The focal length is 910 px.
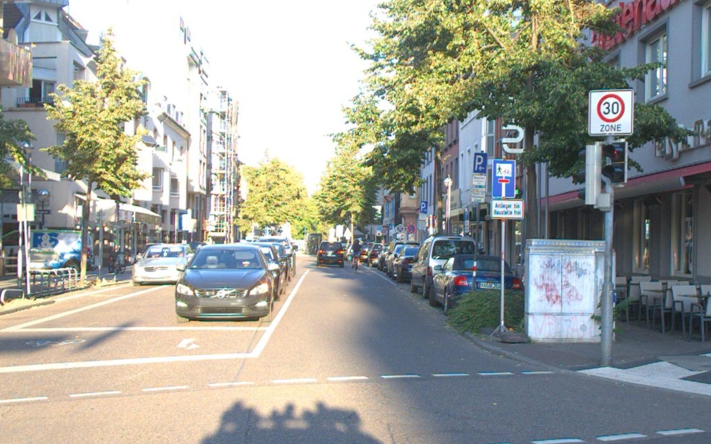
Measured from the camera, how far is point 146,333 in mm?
15060

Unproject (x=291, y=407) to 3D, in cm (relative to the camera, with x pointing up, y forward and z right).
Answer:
(-163, 840, -59)

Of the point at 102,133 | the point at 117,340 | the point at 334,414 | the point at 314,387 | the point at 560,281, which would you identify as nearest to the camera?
the point at 334,414

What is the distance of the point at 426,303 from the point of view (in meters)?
23.3

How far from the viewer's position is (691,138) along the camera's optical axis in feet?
54.4

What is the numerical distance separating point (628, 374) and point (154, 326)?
28.5 feet

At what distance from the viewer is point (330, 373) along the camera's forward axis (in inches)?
421

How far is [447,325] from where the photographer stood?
17489 millimetres

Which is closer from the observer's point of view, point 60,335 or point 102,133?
point 60,335

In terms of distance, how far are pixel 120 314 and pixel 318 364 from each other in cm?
878

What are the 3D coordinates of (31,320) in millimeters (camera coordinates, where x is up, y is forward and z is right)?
(-1862, 18358, -6398)

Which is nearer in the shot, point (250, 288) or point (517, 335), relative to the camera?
point (517, 335)

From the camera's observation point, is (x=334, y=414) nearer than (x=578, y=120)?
Yes

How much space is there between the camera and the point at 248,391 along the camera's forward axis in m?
9.26

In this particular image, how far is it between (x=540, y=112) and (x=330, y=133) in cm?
1668

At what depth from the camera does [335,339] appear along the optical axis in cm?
1458

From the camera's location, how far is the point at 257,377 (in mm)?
10174

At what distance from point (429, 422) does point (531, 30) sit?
1153 cm

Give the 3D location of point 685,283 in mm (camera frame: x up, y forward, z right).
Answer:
(-1064, 16364, 6011)

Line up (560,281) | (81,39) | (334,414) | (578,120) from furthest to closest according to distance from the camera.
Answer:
(81,39), (578,120), (560,281), (334,414)

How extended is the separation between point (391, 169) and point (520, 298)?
1614 centimetres

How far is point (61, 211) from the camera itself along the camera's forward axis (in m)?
44.6

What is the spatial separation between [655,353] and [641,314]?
6703 mm
